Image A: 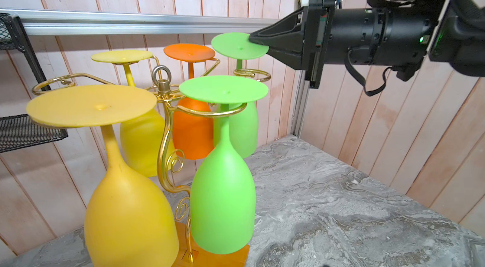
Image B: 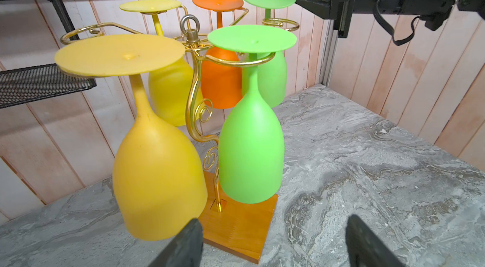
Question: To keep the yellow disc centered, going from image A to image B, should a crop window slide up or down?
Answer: up

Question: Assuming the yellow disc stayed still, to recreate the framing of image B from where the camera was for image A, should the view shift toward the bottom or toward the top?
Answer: toward the bottom

